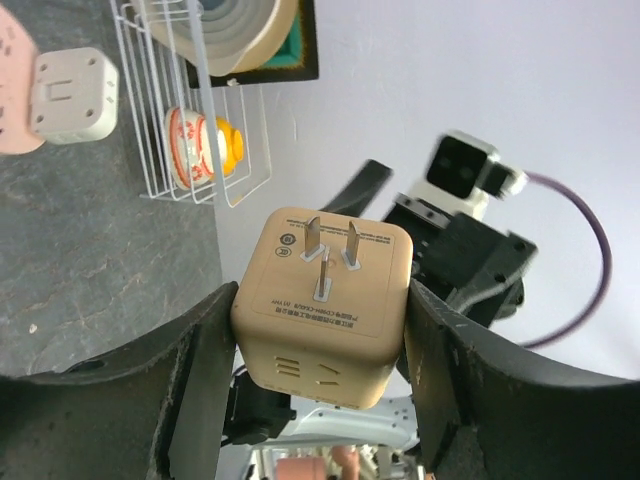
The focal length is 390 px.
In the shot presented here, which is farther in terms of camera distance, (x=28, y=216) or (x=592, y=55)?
(x=592, y=55)

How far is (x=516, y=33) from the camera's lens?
0.733 meters

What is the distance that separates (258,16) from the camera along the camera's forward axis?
47.2 centimetres

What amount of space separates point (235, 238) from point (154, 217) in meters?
0.301

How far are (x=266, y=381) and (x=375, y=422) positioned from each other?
0.436m

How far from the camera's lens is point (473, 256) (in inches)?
10.39

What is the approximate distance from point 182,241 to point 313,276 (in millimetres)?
502

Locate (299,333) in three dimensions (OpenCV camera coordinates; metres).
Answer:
(-0.008, 0.028, 0.121)

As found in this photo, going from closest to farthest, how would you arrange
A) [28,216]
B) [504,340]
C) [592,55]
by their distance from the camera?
[504,340], [28,216], [592,55]

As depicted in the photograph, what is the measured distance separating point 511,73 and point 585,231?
1.146 ft

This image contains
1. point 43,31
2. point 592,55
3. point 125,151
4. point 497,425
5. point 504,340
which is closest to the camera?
point 497,425

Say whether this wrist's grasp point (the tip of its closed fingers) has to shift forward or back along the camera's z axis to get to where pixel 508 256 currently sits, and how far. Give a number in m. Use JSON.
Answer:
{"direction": "forward", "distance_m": 0.098}

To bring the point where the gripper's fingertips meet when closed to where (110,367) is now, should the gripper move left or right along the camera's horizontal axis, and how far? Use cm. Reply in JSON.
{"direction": "left", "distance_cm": 3.8}

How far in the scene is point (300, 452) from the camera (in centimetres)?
105.7

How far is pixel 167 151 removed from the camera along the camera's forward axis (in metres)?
0.493

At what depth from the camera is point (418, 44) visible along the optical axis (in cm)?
74.8

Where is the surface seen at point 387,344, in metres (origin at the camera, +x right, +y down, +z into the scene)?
(0.019, 0.031, 0.119)

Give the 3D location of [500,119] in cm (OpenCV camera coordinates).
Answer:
(34.1, -23.8, 76.0)

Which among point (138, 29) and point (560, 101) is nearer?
point (138, 29)

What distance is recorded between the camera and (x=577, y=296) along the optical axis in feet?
2.679

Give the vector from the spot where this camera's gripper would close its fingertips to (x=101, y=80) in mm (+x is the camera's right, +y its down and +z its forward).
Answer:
(-154, -131, 120)

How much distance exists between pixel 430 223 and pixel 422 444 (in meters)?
0.195

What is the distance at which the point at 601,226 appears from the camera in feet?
2.569

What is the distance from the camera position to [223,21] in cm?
47.9

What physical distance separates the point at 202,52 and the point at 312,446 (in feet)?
1.679

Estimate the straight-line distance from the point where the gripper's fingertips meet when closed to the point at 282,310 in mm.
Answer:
28

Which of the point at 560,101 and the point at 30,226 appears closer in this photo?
the point at 30,226
